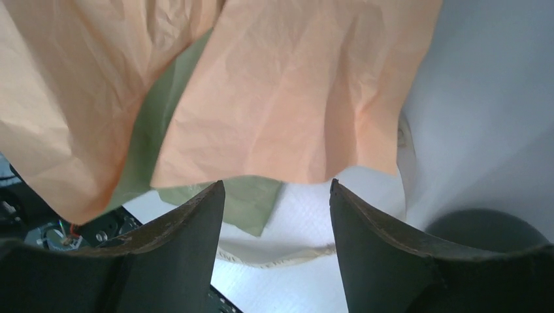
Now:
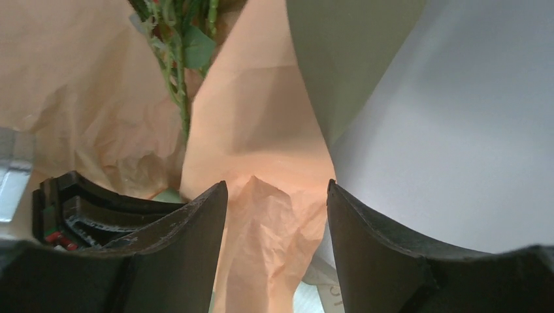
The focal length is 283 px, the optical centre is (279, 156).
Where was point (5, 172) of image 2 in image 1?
moved
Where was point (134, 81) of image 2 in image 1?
out of view
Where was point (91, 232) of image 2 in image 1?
moved
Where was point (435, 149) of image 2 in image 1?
out of view
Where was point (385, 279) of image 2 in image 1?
on the gripper
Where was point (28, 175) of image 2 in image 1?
moved
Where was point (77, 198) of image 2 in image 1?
moved
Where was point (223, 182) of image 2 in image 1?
on the gripper
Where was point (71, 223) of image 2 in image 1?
moved
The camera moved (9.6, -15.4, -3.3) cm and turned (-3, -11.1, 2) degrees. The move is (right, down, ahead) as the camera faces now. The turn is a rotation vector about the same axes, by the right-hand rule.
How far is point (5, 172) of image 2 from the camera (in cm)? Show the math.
Same point in image 1: it moved, so can't triangulate
Estimated depth ≈ 14.9 cm
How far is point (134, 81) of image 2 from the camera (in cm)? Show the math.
Same point in image 1: out of view, so can't triangulate
Estimated depth ≈ 26.8 cm
